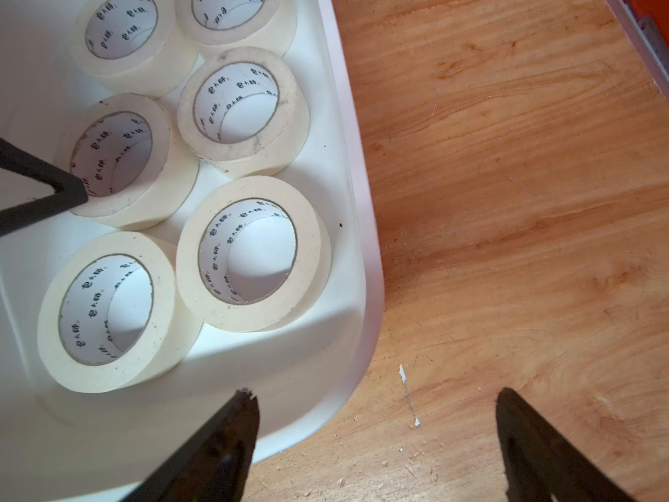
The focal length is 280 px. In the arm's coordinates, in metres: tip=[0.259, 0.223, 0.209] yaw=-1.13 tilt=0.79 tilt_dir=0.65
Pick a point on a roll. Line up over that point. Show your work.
Roll: pixel (118, 328)
Where the gripper would land: (413, 367)
Error right in the picture ≈ -0.206 m
Error up in the picture ≈ 0.025 m
Picture right, in the arm's axes = (cos(yaw), sin(yaw)) = (cos(-1.13), sin(-1.13)) = (0.427, -0.904)
Picture up, in the arm's axes = (-sin(yaw), cos(yaw)) = (0.904, 0.427)
Move = error right · picture right + error up · picture up = -0.206 · (0.427, -0.904) + 0.025 · (0.904, 0.427) = (-0.065, 0.197) m
Goal = tip + move = (0.259, 0.223) + (-0.065, 0.197) = (0.194, 0.420) m
Distance to move = √((-0.065)² + 0.197²) = 0.207 m
Lined up before moving (within 0.02 m)? 0.207 ≥ 0.02, so no
